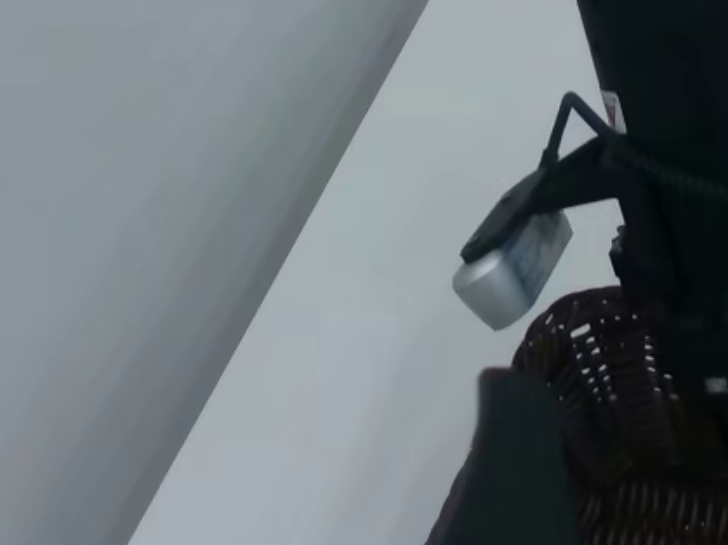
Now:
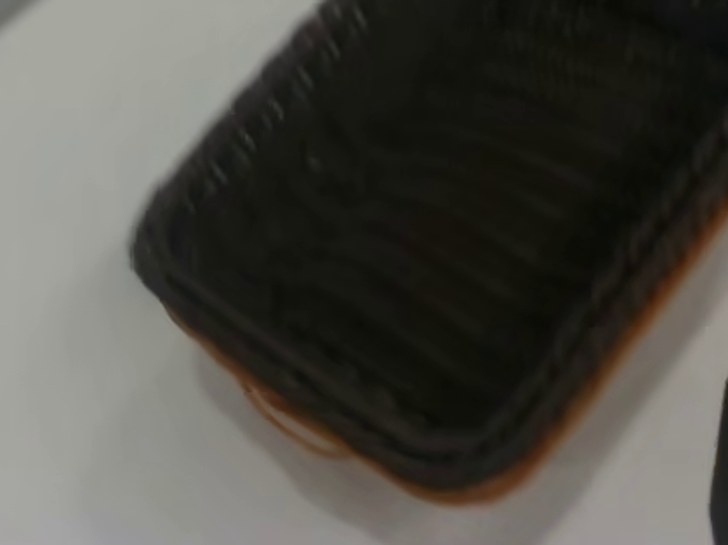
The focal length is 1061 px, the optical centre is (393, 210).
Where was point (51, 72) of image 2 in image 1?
out of view
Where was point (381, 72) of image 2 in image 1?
out of view
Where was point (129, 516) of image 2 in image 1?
out of view
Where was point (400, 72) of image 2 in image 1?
out of view
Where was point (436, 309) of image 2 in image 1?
out of view
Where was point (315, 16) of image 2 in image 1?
out of view
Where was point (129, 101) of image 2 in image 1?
out of view
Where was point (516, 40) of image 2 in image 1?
[639, 538]
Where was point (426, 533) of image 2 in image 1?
out of view
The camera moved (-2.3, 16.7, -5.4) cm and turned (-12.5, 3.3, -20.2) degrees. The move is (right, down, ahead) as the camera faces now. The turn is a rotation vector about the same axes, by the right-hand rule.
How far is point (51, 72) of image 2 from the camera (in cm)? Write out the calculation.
Match in image 1: out of view, so can't triangulate
Estimated depth ≈ 68.6 cm
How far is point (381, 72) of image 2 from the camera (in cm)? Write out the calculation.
Match in image 1: out of view, so can't triangulate
Estimated depth ≈ 57.7 cm
